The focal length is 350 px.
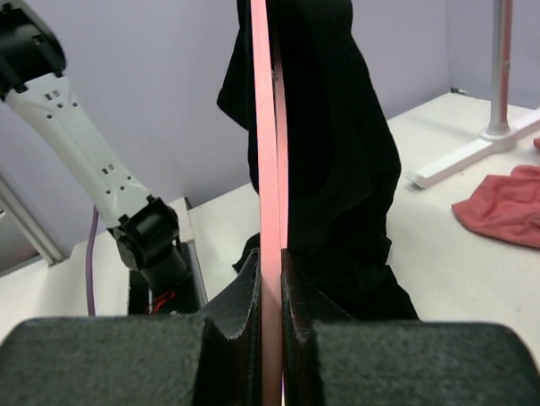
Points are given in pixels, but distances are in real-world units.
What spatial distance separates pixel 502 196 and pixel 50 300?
0.763 meters

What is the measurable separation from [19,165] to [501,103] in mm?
884

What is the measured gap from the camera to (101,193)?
1.401ft

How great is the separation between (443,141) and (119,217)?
597 mm

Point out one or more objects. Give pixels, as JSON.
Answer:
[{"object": "hanger", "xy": [269, 122]}, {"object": "t-shirt", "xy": [336, 167]}]

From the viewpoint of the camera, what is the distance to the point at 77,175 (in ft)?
1.401

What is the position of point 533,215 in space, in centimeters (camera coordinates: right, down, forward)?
(31.0, 1.5, 40.3)

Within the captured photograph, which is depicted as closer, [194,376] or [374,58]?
[194,376]

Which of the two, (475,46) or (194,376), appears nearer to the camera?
(194,376)

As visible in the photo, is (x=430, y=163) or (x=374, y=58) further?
(x=374, y=58)

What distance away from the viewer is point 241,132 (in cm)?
79.8

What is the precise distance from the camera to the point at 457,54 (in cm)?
84.5

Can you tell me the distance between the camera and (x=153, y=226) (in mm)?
465

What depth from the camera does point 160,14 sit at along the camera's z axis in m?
0.657

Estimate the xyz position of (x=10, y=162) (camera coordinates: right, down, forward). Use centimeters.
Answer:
(-50.5, -7.9, 68.4)

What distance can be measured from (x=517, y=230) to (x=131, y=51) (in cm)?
69.5

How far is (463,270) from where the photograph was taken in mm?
414

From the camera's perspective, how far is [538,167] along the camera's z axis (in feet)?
1.578
